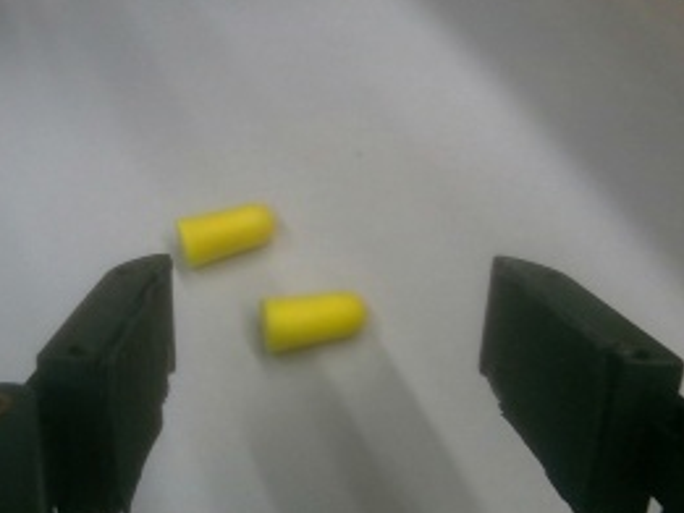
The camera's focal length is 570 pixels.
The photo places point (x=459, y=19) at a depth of 19.9 centimeters.
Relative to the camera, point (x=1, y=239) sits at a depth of 14.2 centimeters.
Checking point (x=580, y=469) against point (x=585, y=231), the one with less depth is point (x=580, y=469).
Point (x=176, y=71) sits 17.7 centimeters from the camera.
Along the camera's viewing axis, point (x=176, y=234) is 14.8 centimeters out.
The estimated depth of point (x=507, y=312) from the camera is 9.4 centimeters.
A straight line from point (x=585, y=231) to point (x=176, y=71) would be 12.9 centimeters long.
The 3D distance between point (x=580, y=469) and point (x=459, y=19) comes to 16.4 centimeters.
